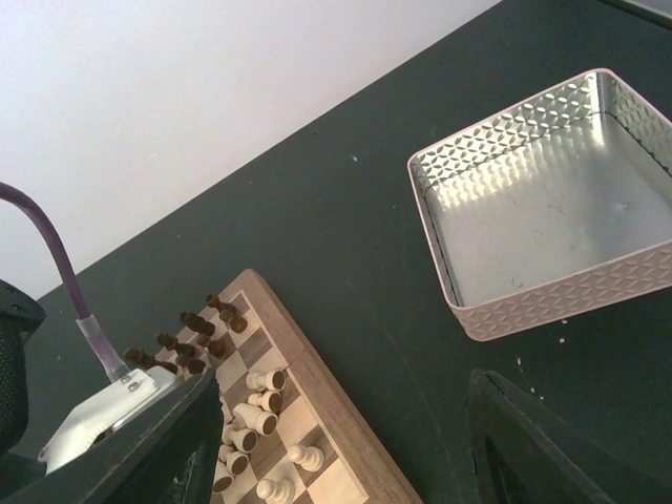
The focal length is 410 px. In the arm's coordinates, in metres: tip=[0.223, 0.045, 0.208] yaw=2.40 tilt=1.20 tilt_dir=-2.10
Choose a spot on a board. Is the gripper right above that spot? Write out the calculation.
Board: pixel (358, 473)
Spot straight below the gripper: below the picture
Gap right in the picture ≈ -0.085 m
Gap up in the picture ≈ 0.024 m
Picture right, in the arm's axes = (cos(yaw), sin(yaw)) = (cos(2.40), sin(2.40)) = (-0.737, 0.675)
Picture up, in the arm's axes = (-sin(yaw), cos(yaw)) = (-0.675, -0.737)
Move = gap right · picture right + gap up · picture up = -0.085 · (-0.737, 0.675) + 0.024 · (-0.675, -0.737) = (0.046, -0.075) m
Goal = tip + move = (0.223, 0.045) + (0.046, -0.075) = (0.269, -0.030) m
Distance to move = √(0.046² + (-0.075)²) = 0.088 m
Lined up (within 0.02 m)? 0.088 ≥ 0.02, so no
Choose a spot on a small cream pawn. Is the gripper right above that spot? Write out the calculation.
Small cream pawn: pixel (309, 457)
Spot straight below the gripper: below the picture
Gap right in the picture ≈ -0.114 m
Gap up in the picture ≈ 0.034 m
Picture right, in the arm's axes = (cos(yaw), sin(yaw)) = (cos(2.40), sin(2.40)) = (-0.737, 0.675)
Picture up, in the arm's axes = (-sin(yaw), cos(yaw)) = (-0.675, -0.737)
Move = gap right · picture right + gap up · picture up = -0.114 · (-0.737, 0.675) + 0.034 · (-0.675, -0.737) = (0.061, -0.102) m
Goal = tip + move = (0.223, 0.045) + (0.061, -0.102) = (0.284, -0.057) m
Distance to move = √(0.061² + (-0.102)²) = 0.119 m
Lined up (within 0.02 m)? 0.119 ≥ 0.02, so no
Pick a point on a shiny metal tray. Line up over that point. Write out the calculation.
Shiny metal tray: pixel (544, 200)
Spot straight below the gripper: below the picture
Gap right in the picture ≈ 0.082 m
Gap up in the picture ≈ 0.214 m
Picture right, in the arm's axes = (cos(yaw), sin(yaw)) = (cos(2.40), sin(2.40)) = (-0.737, 0.675)
Picture up, in the arm's axes = (-sin(yaw), cos(yaw)) = (-0.675, -0.737)
Move = gap right · picture right + gap up · picture up = 0.082 · (-0.737, 0.675) + 0.214 · (-0.675, -0.737) = (-0.205, -0.102) m
Goal = tip + move = (0.223, 0.045) + (-0.205, -0.102) = (0.018, -0.057) m
Distance to move = √((-0.205)² + (-0.102)²) = 0.229 m
Lined up before the move (within 0.02 m)? 0.229 ≥ 0.02, so no
